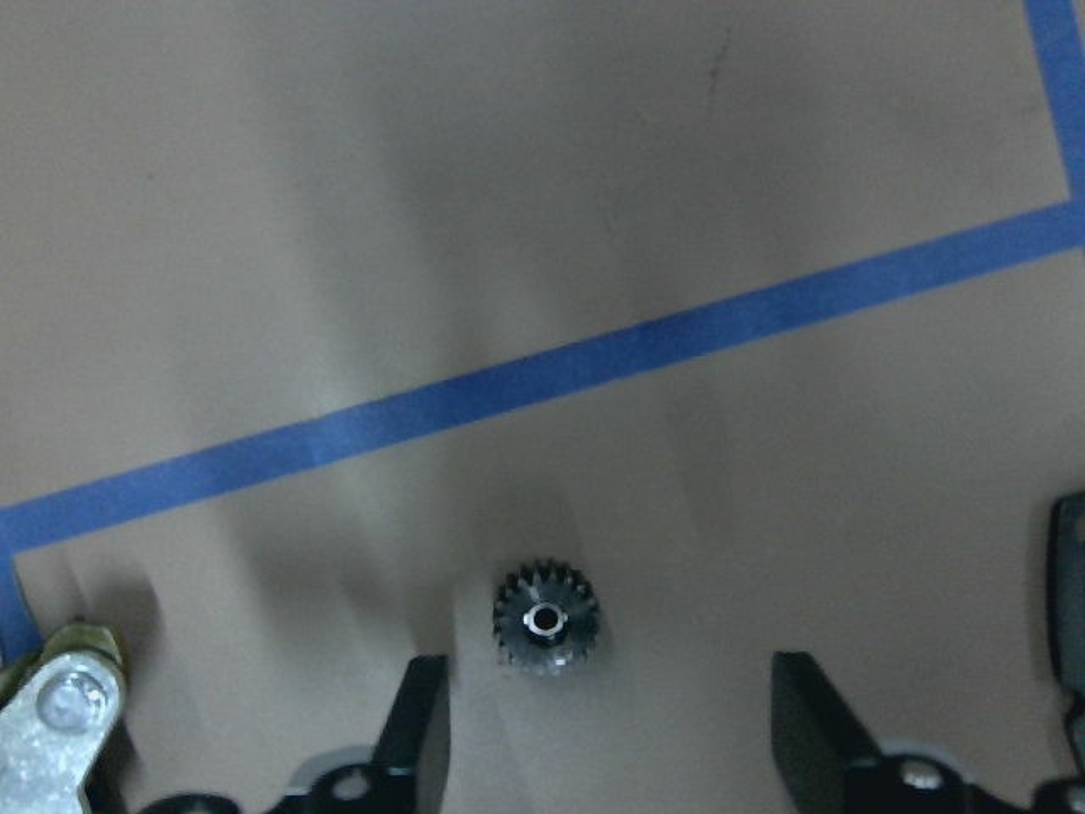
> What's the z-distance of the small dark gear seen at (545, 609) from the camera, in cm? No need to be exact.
18 cm.
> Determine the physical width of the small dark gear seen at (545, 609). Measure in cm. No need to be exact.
2 cm.
